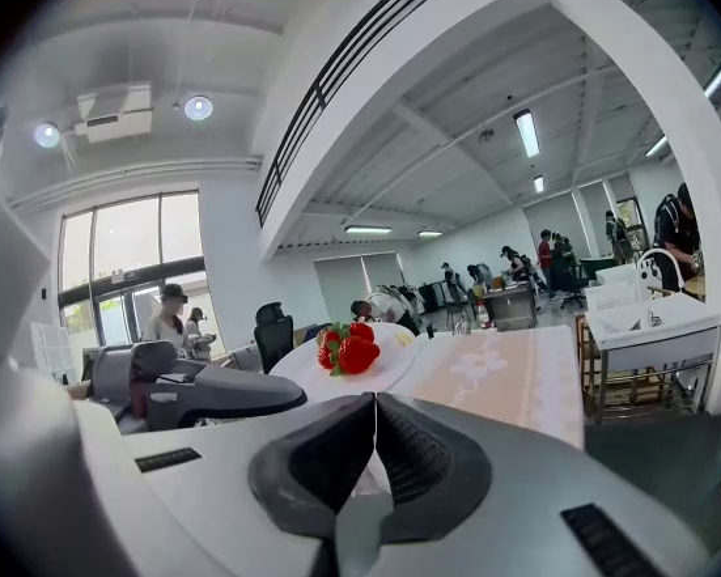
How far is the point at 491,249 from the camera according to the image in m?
4.479

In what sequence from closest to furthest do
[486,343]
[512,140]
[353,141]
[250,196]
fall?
[486,343] < [353,141] < [512,140] < [250,196]

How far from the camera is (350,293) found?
16.819 ft

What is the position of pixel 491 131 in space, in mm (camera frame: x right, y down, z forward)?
(1302, -1636, 1471)

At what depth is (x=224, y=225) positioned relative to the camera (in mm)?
3815

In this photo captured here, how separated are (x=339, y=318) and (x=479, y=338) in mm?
4295

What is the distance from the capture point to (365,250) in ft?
17.960

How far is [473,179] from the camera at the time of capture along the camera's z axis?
3219 mm

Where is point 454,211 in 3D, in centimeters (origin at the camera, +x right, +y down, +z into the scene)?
(242.5, -203.9, 463.8)

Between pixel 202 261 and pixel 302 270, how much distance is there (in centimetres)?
224.5

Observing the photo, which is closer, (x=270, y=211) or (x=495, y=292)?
(x=495, y=292)

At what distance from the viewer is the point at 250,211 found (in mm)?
4170

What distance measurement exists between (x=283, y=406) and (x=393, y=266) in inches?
221.41

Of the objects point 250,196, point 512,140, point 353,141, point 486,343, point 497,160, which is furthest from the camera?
point 250,196

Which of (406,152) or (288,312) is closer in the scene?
(406,152)

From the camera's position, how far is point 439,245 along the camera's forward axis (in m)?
5.188

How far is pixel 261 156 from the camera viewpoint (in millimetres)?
4061

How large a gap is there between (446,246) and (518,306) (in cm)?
280.2

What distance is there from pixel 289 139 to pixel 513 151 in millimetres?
3579

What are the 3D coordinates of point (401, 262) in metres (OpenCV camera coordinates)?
(1.229, -0.803, 5.890)

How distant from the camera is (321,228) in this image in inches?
156.50

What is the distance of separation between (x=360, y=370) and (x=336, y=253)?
5.041 meters

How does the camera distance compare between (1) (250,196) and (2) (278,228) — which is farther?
(1) (250,196)
